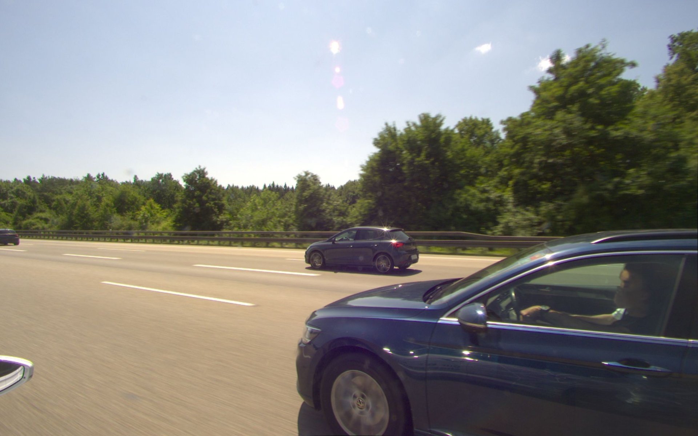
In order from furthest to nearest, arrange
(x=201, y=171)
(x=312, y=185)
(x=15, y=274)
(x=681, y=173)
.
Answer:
1. (x=201, y=171)
2. (x=312, y=185)
3. (x=681, y=173)
4. (x=15, y=274)

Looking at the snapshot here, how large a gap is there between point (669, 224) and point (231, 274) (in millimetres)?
21602

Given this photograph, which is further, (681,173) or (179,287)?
(681,173)

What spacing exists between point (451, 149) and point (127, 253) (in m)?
22.7

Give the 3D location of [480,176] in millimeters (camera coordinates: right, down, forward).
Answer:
(9801, -3498, 26730)

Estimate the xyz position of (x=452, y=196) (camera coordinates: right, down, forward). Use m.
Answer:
(7.18, -1.93, 24.98)

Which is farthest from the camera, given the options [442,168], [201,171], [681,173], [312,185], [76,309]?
[201,171]

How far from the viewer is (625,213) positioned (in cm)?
2014

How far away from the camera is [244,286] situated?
355 inches

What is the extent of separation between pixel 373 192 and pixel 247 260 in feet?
58.1

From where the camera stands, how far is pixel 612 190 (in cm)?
1886

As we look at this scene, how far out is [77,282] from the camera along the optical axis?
9.57 meters

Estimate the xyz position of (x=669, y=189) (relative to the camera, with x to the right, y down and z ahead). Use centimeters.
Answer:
(1582, -169, 1763)

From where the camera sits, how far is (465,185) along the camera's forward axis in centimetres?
2540

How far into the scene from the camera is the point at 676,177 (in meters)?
19.5

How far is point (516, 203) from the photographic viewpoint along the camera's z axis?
2500 cm

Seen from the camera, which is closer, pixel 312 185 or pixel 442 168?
pixel 442 168

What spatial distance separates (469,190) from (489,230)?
10.1 feet

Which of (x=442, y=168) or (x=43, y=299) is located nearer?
(x=43, y=299)

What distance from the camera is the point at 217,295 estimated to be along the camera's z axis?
7707 mm

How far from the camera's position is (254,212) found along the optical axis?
113 ft

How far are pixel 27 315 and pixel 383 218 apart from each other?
21966 mm

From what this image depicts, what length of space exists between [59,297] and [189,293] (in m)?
2.64
